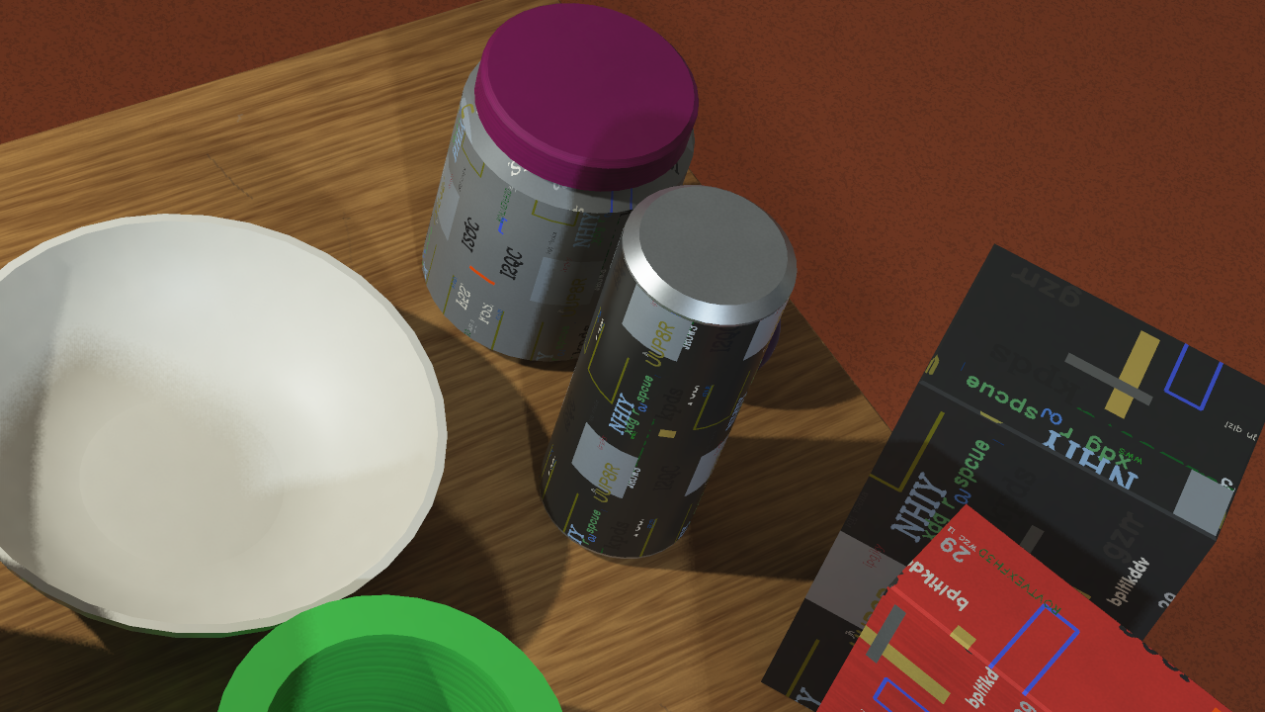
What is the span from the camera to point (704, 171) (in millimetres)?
1990

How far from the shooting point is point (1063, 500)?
27.31 inches

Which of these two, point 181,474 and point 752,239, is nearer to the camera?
point 752,239

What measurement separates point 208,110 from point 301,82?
0.038 m

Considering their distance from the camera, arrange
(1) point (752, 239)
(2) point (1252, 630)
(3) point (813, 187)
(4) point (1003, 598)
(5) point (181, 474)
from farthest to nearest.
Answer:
1. (3) point (813, 187)
2. (2) point (1252, 630)
3. (5) point (181, 474)
4. (1) point (752, 239)
5. (4) point (1003, 598)

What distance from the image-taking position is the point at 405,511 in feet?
2.574

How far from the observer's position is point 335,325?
829mm

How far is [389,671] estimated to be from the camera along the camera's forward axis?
0.755 m

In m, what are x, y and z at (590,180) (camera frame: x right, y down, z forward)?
(-0.013, -0.055, 0.797)

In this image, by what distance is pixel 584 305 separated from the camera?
84.5 cm

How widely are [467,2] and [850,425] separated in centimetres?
121.5

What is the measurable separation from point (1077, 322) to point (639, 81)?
17.9 cm

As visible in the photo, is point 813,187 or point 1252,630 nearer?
point 1252,630

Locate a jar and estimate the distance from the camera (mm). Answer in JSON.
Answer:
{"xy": [552, 173], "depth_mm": 797}

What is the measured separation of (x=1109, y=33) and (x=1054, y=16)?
0.051m

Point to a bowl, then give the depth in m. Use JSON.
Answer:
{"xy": [207, 425], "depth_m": 0.821}

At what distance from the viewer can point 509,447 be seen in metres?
0.848

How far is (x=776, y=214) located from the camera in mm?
1980

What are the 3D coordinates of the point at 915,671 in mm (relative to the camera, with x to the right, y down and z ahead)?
(74, 82, 660)
